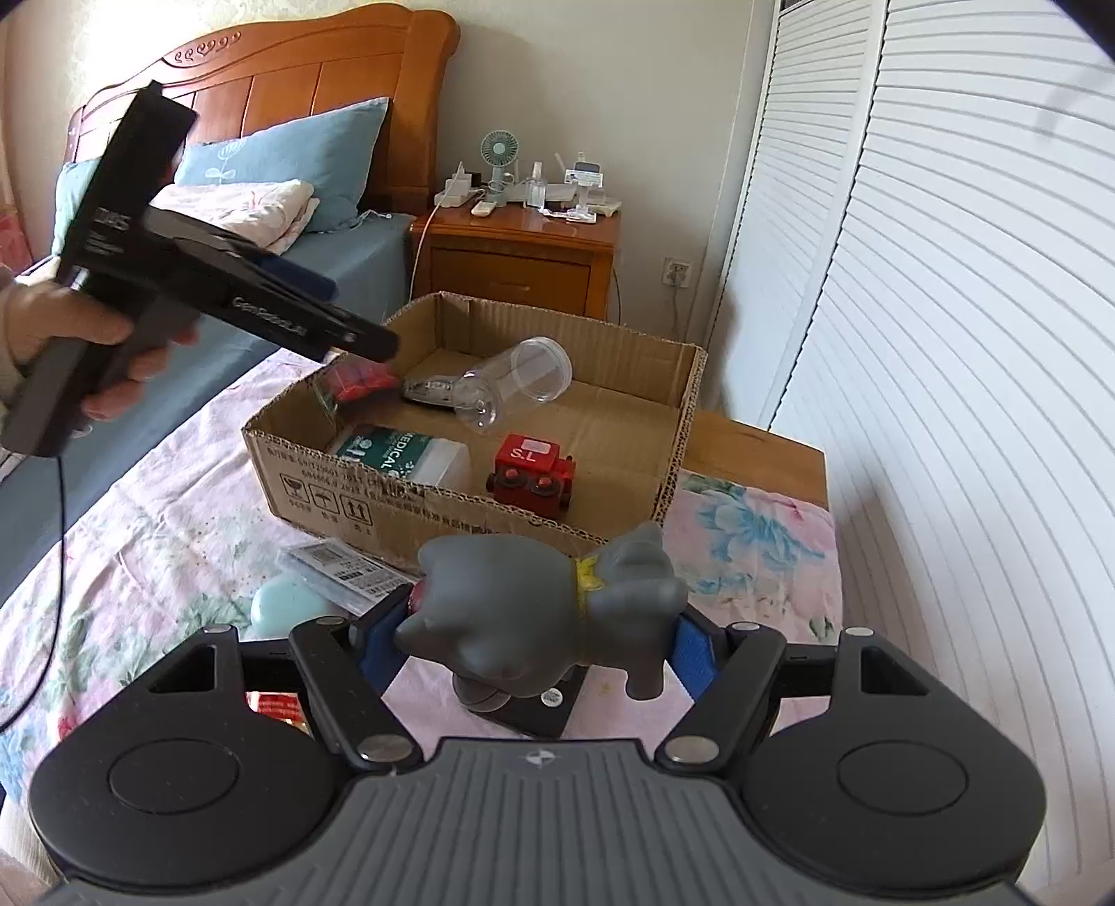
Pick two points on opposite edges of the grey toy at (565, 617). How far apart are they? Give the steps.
Actual size ≈ 6.4 cm
Opposite edges: (398, 628), (682, 610)
Size in pixels = √((682 - 398)² + (628 - 610)²) = 285 px
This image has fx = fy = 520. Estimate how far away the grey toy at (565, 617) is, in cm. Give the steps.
Distance = focal length · actual size / size in pixels = 520 · 6.4 / 285 = 11.7 cm
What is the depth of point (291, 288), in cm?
20.4
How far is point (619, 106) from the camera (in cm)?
114.1
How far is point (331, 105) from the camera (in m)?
1.069
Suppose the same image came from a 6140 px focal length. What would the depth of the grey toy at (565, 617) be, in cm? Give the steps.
Distance = focal length · actual size / size in pixels = 6140 · 6.4 / 285 = 137.9 cm
